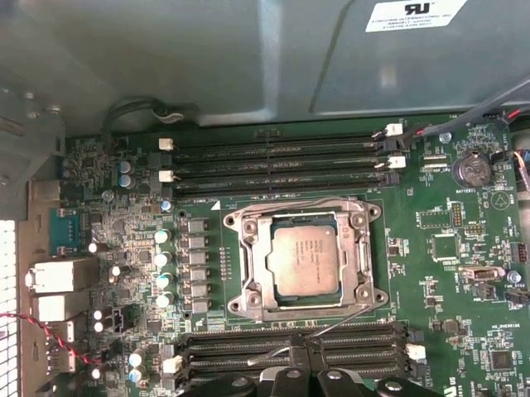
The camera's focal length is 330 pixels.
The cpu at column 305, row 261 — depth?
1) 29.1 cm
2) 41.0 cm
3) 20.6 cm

3) 20.6 cm

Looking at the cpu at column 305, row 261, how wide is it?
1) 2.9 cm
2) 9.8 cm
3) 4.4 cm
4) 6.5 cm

3) 4.4 cm

